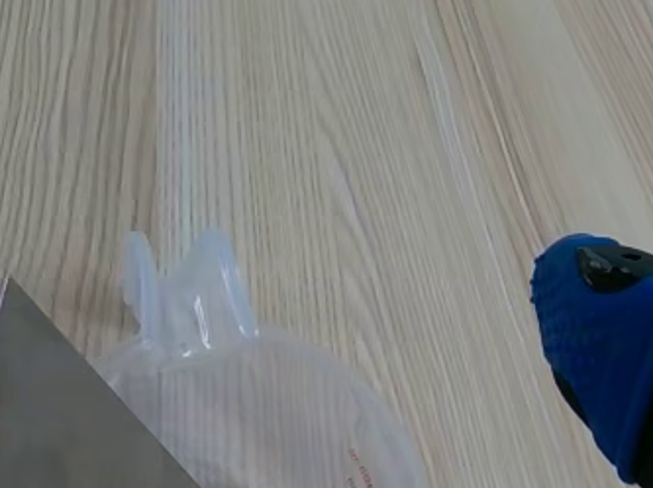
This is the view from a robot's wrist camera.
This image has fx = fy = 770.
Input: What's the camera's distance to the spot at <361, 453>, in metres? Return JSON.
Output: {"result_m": 0.203}
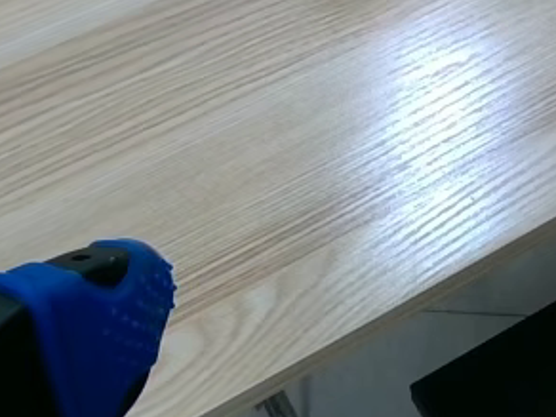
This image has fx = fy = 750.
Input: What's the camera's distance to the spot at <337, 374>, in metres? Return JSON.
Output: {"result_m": 1.027}
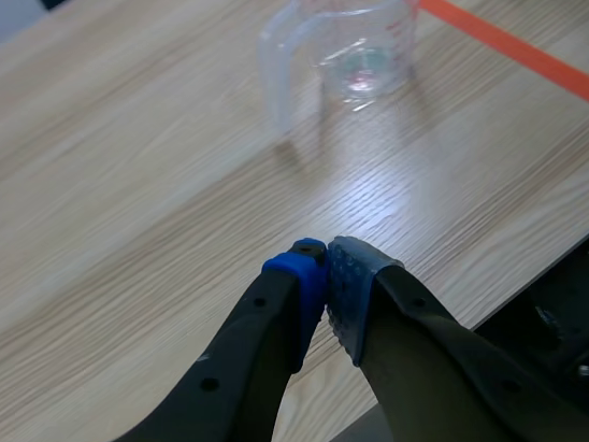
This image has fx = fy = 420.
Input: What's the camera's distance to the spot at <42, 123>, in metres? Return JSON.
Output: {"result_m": 0.426}
